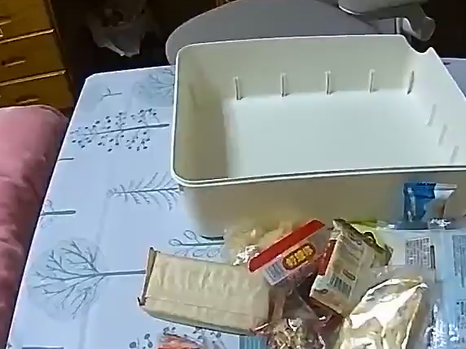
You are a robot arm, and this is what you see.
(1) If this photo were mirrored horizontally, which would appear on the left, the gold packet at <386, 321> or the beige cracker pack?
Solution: The gold packet.
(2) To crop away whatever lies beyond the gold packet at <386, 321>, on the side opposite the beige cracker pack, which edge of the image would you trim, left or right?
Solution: Right.
